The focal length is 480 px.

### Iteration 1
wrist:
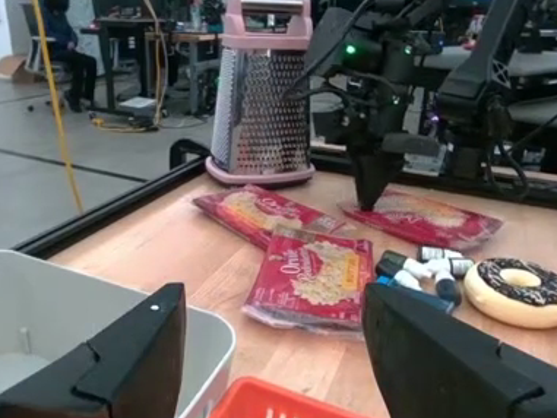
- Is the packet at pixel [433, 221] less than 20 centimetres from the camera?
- no

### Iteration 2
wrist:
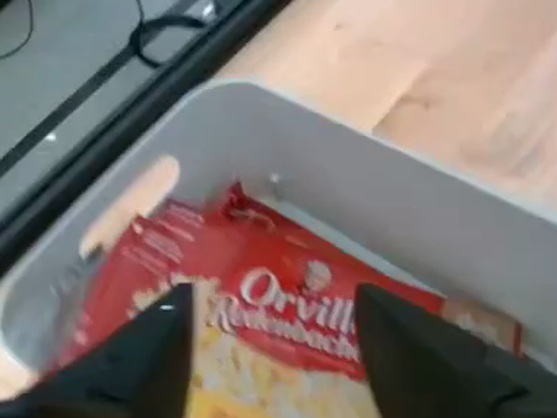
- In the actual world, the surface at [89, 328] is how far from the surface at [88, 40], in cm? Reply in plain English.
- roughly 178 centimetres
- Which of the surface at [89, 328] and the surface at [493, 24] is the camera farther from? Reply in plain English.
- The surface at [493, 24] is further.
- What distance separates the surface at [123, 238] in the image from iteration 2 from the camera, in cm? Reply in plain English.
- Roughly 19 centimetres from the viewpoint.

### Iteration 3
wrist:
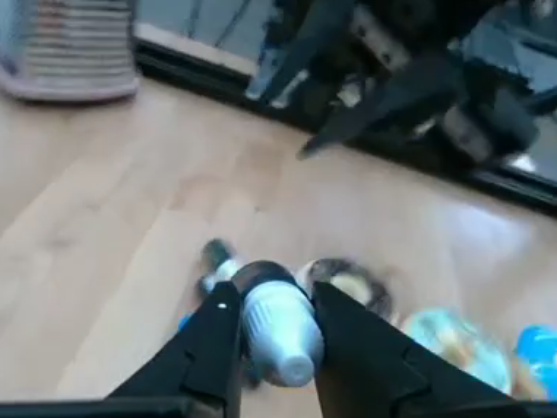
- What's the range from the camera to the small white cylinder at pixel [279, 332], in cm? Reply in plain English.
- Estimated at 8 centimetres.

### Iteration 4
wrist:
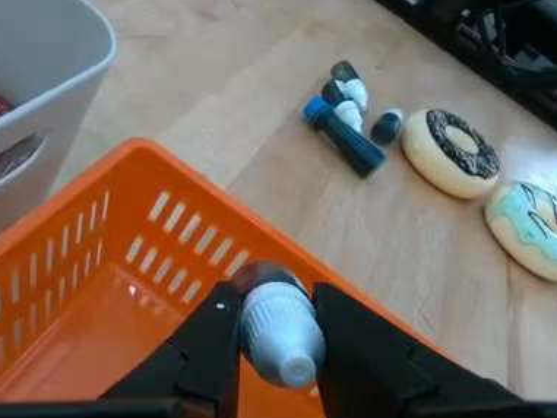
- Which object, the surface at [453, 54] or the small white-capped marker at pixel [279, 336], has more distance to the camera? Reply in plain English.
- My answer is the surface at [453, 54].
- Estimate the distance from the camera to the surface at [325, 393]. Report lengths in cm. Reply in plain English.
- About 9 centimetres.

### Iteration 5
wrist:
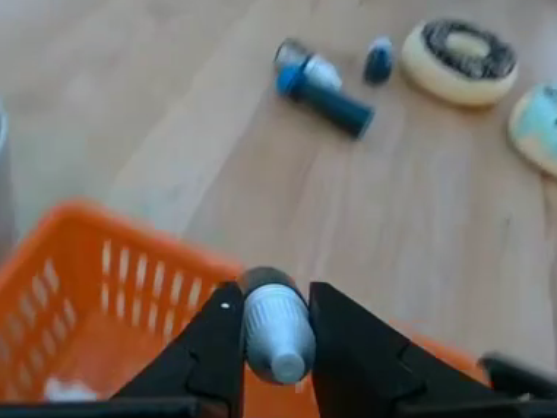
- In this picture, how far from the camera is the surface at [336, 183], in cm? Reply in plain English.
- That's 28 centimetres.
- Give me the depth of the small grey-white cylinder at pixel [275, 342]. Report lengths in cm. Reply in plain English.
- That's 8 centimetres.
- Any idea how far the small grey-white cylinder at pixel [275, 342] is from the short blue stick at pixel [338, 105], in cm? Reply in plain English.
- Around 24 centimetres, point to point.

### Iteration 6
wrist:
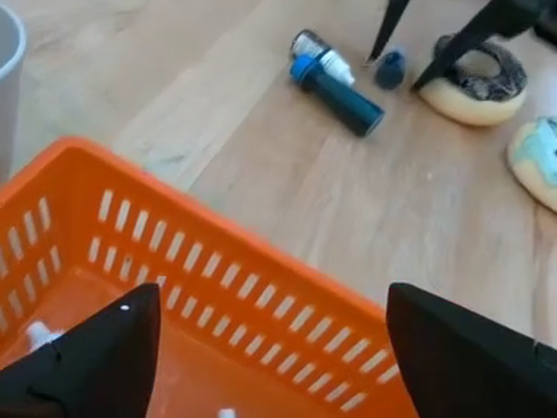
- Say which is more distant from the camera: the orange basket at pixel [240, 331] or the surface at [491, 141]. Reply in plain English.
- Probably the surface at [491, 141].
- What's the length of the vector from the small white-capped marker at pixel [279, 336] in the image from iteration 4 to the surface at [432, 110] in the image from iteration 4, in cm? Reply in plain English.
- Looks like 34 centimetres.
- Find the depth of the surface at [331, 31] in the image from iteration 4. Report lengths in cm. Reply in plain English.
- 48 centimetres.
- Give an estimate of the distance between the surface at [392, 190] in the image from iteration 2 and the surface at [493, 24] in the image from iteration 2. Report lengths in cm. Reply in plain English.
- It comes to 17 centimetres.
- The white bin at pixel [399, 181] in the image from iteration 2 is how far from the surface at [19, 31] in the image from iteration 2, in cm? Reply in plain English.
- The distance is about 206 centimetres.
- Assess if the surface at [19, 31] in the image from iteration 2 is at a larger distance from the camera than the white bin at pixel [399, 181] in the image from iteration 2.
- yes
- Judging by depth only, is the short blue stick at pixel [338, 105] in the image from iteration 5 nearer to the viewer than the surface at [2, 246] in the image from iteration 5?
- no
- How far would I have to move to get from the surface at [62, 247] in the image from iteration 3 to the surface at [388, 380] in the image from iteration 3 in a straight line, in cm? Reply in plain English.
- Around 33 centimetres, point to point.
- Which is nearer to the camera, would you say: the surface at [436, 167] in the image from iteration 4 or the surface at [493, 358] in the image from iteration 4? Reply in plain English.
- It's the surface at [493, 358] in the image from iteration 4.
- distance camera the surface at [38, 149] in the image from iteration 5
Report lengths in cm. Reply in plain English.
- I'd estimate 24 centimetres.
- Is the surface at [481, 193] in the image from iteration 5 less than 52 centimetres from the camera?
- yes
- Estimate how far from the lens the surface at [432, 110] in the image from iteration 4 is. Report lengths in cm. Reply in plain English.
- The depth is 39 centimetres.
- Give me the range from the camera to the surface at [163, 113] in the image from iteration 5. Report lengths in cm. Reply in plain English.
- That's 28 centimetres.
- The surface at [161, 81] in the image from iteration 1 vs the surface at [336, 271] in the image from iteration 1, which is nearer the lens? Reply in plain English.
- The surface at [336, 271] in the image from iteration 1 is closest.
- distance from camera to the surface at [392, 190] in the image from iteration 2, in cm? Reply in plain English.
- 19 centimetres.
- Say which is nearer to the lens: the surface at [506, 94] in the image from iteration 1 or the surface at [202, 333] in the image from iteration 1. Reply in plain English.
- The surface at [202, 333] in the image from iteration 1 is in front.
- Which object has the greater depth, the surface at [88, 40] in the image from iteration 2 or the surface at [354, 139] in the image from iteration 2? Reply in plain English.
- Probably the surface at [88, 40] in the image from iteration 2.
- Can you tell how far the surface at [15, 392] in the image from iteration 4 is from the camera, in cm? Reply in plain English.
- 14 centimetres or so.
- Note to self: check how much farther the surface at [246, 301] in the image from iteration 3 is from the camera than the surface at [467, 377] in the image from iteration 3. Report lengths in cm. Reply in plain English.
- 3 centimetres.
